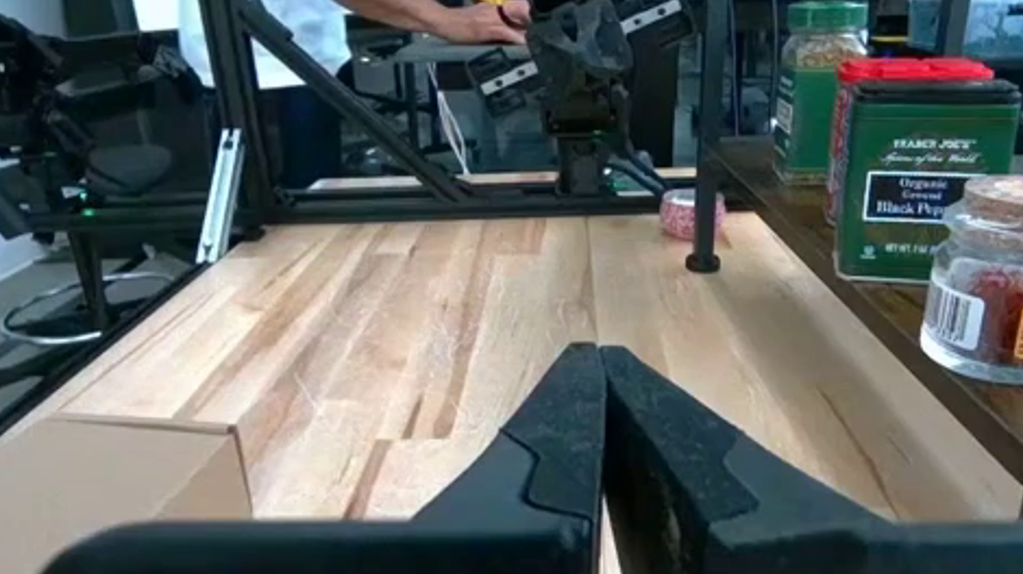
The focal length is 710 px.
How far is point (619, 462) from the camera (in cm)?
8.6
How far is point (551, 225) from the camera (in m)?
0.744
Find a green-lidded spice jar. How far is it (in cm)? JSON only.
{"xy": [828, 22], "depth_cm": 41.2}
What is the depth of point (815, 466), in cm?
36.5
